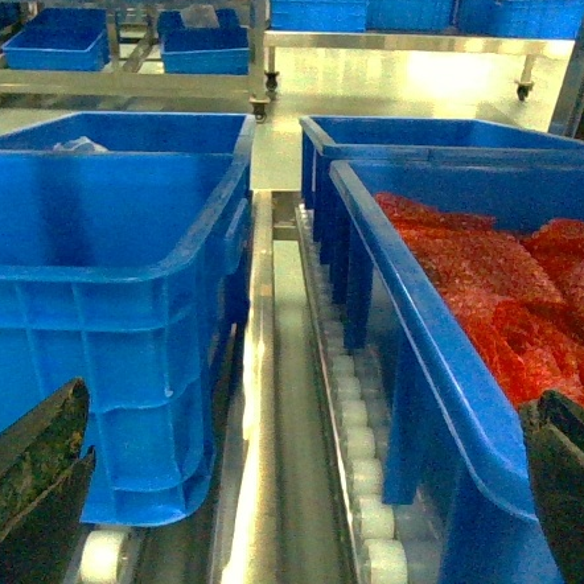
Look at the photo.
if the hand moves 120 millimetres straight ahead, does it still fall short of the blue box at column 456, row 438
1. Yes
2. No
2

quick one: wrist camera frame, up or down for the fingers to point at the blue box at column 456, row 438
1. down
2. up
1

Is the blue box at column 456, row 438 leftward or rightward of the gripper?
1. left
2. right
2

